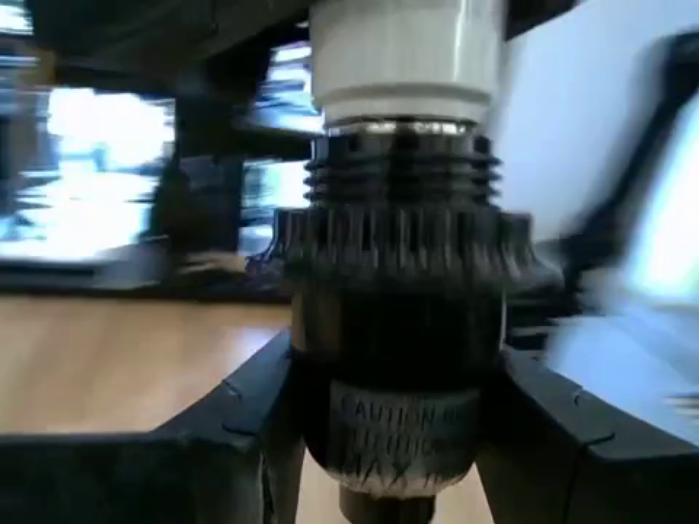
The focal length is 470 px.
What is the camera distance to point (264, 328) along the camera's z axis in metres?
0.59

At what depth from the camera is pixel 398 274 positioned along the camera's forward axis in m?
0.07

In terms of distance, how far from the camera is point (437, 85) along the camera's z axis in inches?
2.85

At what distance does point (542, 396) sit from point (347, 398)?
0.098 ft

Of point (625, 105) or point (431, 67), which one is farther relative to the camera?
point (625, 105)

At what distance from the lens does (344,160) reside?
77 millimetres

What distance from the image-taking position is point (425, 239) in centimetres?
7.1

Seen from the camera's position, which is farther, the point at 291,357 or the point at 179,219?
the point at 179,219

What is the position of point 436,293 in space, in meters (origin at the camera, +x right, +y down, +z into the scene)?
(0.013, 0.005, 0.071)

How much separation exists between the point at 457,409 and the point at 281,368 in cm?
3.0

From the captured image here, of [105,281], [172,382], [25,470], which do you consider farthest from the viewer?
[105,281]

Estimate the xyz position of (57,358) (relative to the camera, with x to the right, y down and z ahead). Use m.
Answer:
(-0.301, 0.100, 0.469)

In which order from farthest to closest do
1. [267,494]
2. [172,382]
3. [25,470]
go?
[172,382]
[267,494]
[25,470]

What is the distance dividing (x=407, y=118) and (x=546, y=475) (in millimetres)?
55

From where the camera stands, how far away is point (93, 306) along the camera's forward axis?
0.57 meters

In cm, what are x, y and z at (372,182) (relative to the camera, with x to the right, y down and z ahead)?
(0.3, -1.3, 7.5)

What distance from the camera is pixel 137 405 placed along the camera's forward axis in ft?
1.40

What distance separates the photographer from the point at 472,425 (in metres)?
0.08

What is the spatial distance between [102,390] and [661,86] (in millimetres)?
761

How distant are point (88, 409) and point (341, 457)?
0.42 meters

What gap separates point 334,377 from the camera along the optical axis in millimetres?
78

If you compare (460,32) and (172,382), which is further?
(172,382)

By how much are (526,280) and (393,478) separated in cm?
3.9
